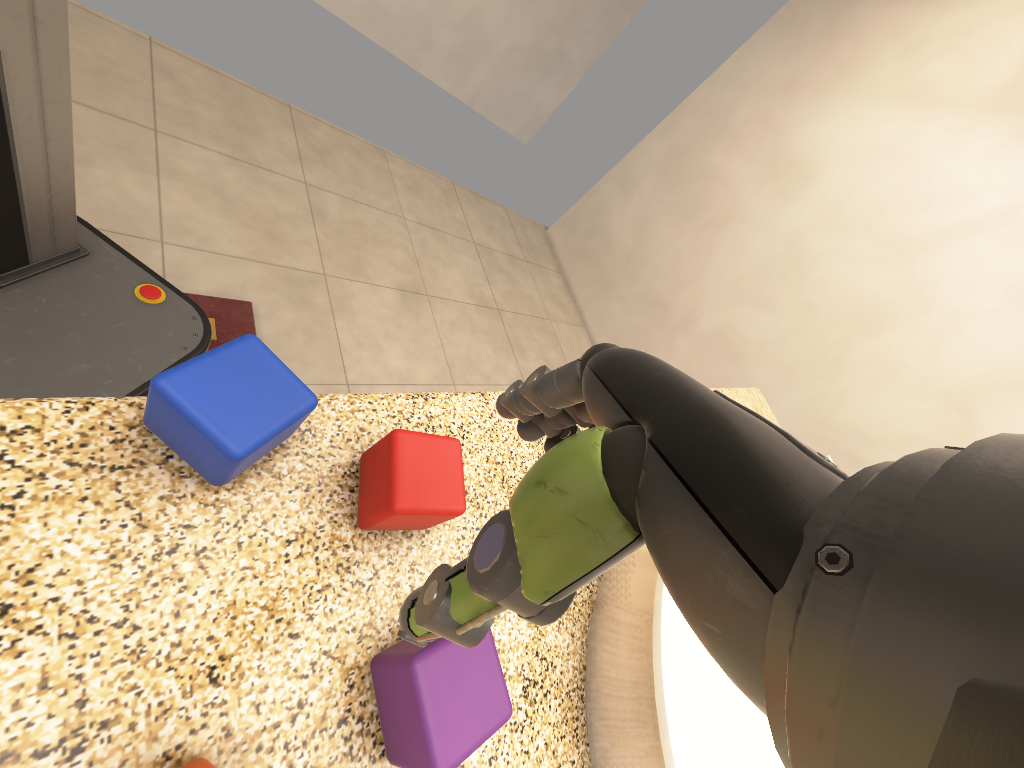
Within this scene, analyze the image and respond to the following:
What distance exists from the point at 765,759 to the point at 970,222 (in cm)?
216.9

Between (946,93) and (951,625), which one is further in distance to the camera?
(946,93)

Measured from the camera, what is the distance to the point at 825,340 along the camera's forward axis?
181.5cm

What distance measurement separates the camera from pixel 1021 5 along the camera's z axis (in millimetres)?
1433

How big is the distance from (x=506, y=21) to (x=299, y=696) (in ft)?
11.638

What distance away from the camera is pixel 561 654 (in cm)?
35.4

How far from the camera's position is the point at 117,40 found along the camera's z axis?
4.269 feet

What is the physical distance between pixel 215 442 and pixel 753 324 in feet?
7.586

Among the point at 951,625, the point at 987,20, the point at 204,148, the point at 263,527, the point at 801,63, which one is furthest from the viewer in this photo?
the point at 801,63

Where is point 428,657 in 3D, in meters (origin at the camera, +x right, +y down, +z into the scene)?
(-0.047, 0.155, 0.222)

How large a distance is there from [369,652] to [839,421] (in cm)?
219.8

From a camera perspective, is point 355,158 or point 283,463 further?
point 355,158

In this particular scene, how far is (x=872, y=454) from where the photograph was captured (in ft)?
5.589

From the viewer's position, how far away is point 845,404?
176.6 cm

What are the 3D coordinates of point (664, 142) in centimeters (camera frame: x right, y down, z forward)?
(91.0, -144.0, 233.3)

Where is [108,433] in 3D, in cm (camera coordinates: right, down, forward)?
(-22.5, 2.8, 21.8)

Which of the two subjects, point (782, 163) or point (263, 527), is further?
point (782, 163)

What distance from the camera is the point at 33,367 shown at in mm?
648

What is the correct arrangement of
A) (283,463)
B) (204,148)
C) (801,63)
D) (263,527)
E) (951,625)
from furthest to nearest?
1. (801,63)
2. (204,148)
3. (283,463)
4. (263,527)
5. (951,625)

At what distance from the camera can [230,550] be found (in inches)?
9.11

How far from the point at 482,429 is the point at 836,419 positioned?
2048 mm

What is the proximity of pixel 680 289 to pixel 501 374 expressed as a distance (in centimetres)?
120.7

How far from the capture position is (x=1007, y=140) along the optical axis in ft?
4.770
